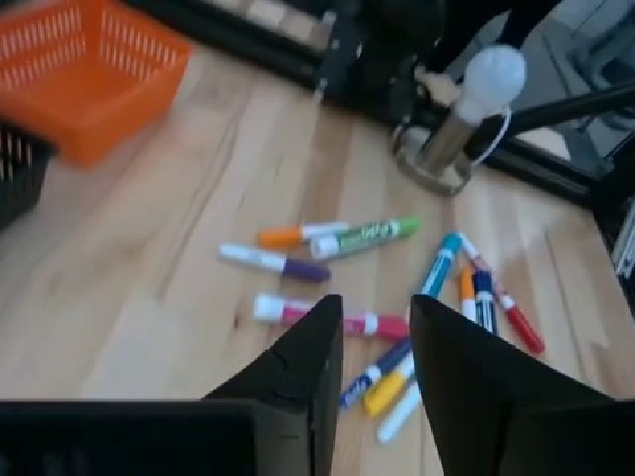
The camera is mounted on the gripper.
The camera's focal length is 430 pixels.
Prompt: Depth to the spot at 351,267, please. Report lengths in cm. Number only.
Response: 36.9

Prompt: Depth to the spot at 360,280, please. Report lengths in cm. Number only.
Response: 36.3

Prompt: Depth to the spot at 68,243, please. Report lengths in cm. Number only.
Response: 29.9

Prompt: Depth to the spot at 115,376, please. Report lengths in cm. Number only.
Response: 25.8

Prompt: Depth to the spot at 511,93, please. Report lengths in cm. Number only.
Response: 40.7

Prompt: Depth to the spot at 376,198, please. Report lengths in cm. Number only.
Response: 43.5

